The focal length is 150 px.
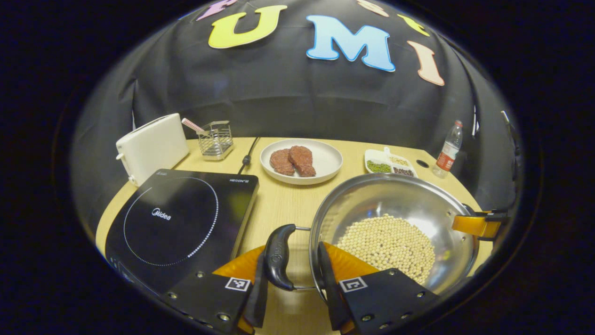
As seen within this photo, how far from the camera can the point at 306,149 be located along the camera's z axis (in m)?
0.45

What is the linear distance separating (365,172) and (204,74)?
745 millimetres

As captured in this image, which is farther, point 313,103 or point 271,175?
point 313,103

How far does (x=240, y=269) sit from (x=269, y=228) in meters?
0.16

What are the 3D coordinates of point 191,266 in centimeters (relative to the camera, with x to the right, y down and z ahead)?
(-12.6, 13.2, 10.5)

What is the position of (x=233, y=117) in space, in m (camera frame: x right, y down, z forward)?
(-0.269, -0.241, 0.566)

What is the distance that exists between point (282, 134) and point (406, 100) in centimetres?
60.7

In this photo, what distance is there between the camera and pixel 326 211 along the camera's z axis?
0.556 ft

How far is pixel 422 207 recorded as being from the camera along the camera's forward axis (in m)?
0.21

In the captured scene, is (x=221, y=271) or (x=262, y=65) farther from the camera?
(x=262, y=65)

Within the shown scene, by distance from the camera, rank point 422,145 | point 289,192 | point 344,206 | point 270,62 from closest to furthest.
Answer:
point 344,206, point 289,192, point 270,62, point 422,145

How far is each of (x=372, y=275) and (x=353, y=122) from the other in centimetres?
62.5

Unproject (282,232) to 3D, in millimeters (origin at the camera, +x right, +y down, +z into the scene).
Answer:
(-15, 71, 131)

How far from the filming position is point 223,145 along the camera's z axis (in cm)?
43.9

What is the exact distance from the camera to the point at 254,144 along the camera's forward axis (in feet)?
1.75

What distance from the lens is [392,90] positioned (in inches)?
18.74

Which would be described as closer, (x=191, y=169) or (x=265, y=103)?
(x=191, y=169)

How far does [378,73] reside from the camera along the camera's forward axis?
17.39 inches

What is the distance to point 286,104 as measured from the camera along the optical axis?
547 mm

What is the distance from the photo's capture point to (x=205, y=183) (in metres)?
0.24

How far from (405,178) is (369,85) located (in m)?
0.49

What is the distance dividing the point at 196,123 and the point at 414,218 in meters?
0.85

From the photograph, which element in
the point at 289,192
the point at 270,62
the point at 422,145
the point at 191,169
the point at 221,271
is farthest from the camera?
the point at 422,145
